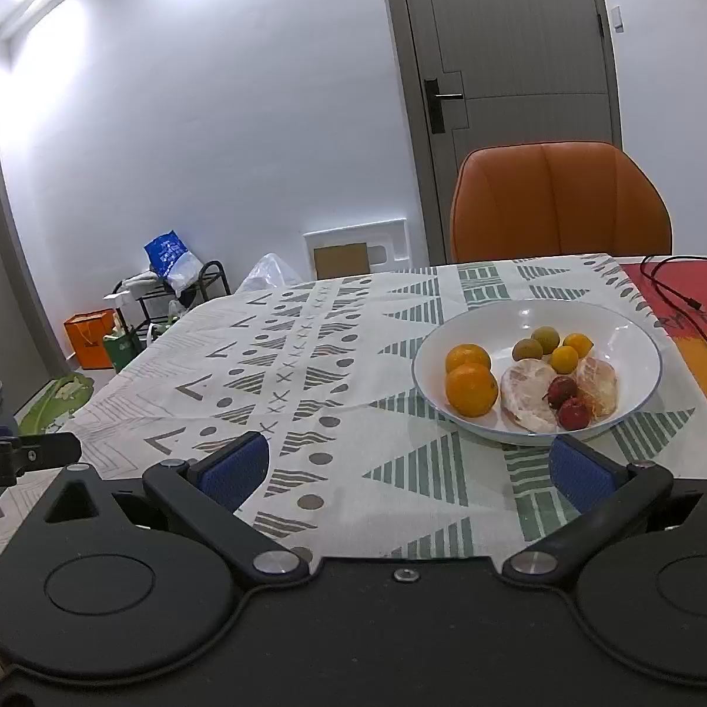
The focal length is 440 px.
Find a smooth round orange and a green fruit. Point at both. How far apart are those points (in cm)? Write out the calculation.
Smooth round orange: at (470, 384), depth ≈ 32.4 cm
Green fruit: at (548, 339), depth ≈ 38.8 cm
Offset in the image plane ≈ 8.9 cm
Depth offset = 38.8 − 32.4 = 6.4 cm
Distance = √(offset in the image plane² + depth offset²) = √(8.9² + 6.4²) = 11.0 cm
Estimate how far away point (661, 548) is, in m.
0.053
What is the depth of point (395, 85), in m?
1.568
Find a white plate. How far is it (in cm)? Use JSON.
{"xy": [496, 326], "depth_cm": 42.1}
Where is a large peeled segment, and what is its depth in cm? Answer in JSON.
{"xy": [526, 382], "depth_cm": 33.8}
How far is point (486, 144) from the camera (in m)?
1.643
